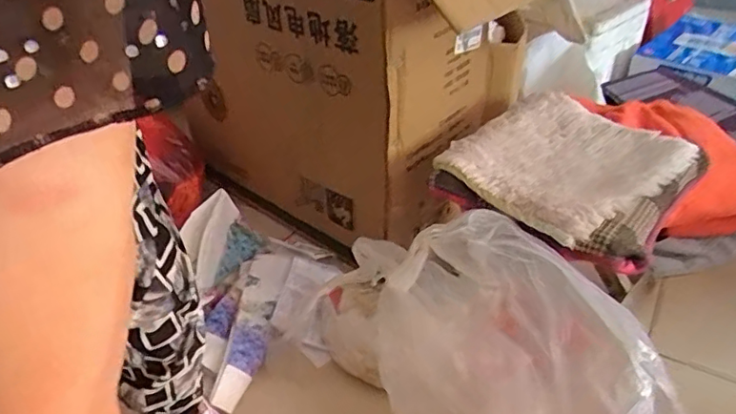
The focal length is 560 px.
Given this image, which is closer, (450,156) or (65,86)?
(65,86)

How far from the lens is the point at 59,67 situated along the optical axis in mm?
156

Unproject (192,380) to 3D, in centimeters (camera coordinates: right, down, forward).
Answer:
(-18.2, 17.9, 58.1)

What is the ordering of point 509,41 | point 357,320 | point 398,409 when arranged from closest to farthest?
point 398,409 < point 357,320 < point 509,41

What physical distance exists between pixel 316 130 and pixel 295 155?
74 mm

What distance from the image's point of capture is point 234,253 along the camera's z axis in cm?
92.3

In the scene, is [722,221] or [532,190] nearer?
[532,190]

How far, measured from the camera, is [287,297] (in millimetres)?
836

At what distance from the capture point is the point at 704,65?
1.239 metres

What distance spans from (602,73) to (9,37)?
1.412 meters

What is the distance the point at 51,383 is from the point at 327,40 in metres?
0.604

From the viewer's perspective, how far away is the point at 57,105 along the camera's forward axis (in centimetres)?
16.2

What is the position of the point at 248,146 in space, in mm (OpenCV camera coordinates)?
(-208, -105, 980)

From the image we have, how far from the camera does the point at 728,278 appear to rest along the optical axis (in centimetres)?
100.8

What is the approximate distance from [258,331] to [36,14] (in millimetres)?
685

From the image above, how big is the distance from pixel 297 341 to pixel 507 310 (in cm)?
29.0

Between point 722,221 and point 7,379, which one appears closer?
point 7,379

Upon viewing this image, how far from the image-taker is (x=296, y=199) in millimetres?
934

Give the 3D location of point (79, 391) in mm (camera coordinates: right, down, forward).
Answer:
(-109, 70, 212)

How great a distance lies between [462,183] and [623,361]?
0.282m

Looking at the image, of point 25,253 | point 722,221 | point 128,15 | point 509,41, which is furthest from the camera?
point 509,41

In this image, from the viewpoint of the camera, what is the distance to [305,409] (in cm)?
74.2

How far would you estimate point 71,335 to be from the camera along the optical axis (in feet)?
0.661
